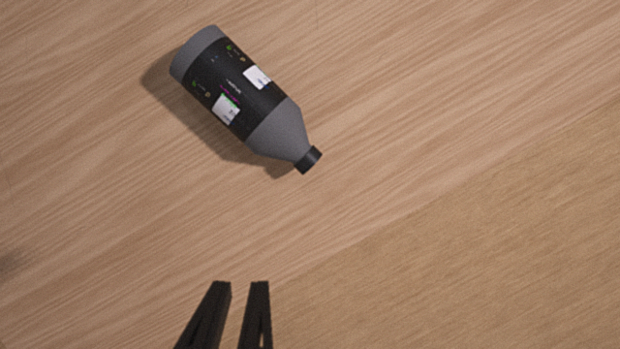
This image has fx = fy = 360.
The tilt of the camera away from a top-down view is 9°.
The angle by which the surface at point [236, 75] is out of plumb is 67°.
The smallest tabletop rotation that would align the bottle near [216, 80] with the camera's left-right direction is 44°.
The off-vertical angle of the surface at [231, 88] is 90°.
